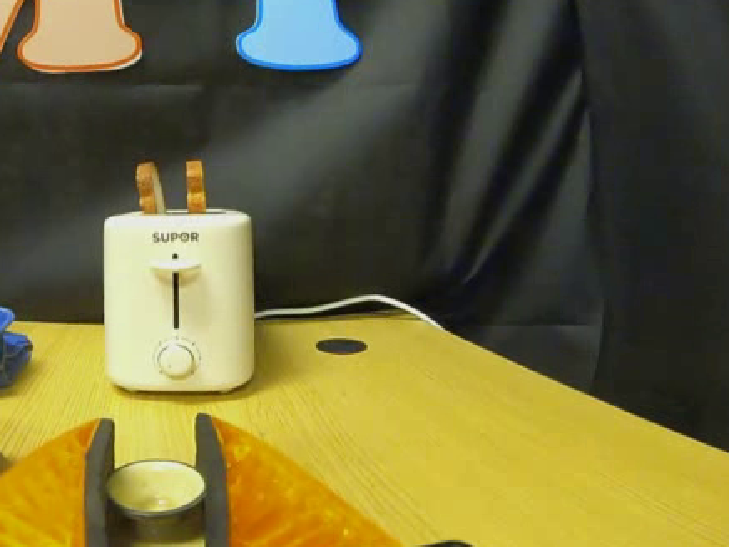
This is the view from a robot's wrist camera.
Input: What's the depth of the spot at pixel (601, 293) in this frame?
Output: 0.729 metres from the camera.
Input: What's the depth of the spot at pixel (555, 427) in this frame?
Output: 0.377 metres from the camera.
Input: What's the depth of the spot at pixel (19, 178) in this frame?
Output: 0.568 metres from the camera.
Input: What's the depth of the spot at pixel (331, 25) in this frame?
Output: 0.652 metres from the camera.
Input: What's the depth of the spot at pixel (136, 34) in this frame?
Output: 0.569 metres from the camera.
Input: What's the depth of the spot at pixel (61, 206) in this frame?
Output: 0.608 metres from the camera.
